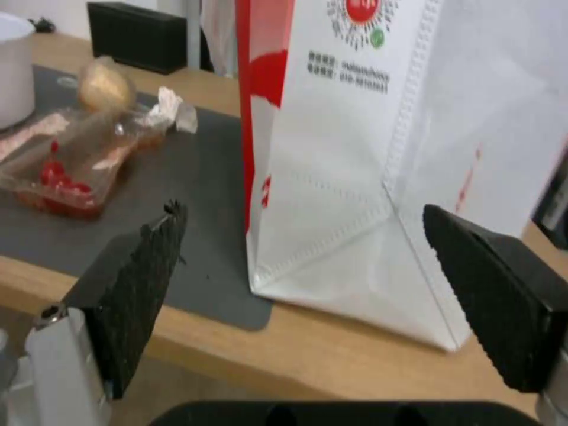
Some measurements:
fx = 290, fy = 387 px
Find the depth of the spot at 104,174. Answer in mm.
327 mm.

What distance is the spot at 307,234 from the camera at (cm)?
24.3 cm.

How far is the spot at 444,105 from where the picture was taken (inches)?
7.8 in.

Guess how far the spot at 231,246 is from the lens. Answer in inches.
12.7 in.

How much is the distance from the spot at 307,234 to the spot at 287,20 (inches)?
4.9 in.

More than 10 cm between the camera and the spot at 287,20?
Yes.

